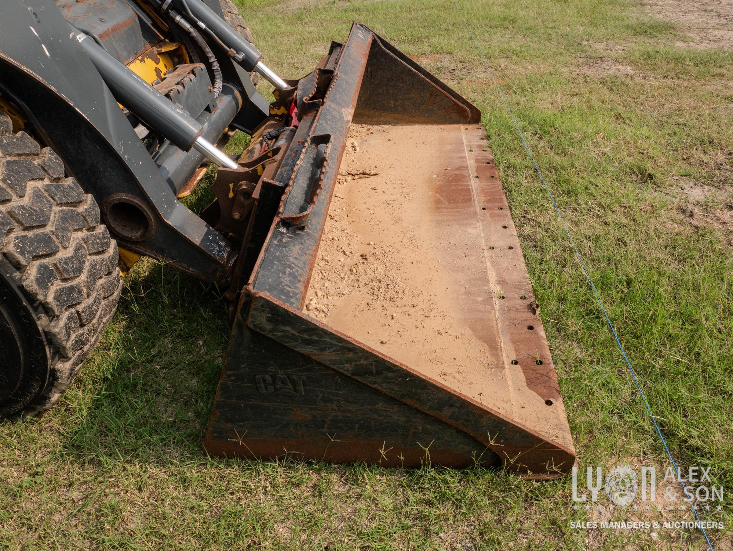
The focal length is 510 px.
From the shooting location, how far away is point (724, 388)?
81.1 inches

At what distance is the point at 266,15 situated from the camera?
27.9 ft

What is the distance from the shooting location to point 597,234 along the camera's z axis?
2938 mm

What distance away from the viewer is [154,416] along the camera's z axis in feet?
6.54

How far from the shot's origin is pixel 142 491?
1754 mm

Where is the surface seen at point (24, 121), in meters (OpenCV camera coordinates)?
(-1.18, -0.53, 1.77)

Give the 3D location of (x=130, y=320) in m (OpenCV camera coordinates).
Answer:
(-1.09, 0.21, 2.36)

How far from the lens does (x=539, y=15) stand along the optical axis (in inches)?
279

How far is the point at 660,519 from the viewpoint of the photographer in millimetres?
1684

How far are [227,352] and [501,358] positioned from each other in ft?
3.51

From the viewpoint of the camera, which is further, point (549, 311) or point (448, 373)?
point (549, 311)

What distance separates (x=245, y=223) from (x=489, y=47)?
5.02 metres

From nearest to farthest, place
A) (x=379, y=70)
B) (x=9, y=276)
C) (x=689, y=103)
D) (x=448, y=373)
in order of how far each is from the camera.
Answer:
(x=9, y=276) < (x=448, y=373) < (x=379, y=70) < (x=689, y=103)

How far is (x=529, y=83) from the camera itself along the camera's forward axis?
5.00 m

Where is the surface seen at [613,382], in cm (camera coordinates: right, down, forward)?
(101, 44, 210)

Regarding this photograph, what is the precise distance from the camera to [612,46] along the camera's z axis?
5.91 m

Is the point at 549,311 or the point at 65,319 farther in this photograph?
the point at 549,311

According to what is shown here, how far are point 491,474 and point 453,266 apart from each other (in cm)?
101

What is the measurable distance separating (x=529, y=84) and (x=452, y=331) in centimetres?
373

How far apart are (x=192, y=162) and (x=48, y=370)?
1.25 meters

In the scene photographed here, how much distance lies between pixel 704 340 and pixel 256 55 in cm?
274

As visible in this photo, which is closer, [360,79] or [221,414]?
[221,414]

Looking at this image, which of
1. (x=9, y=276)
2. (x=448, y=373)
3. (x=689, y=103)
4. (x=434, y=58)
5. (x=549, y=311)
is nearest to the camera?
(x=9, y=276)
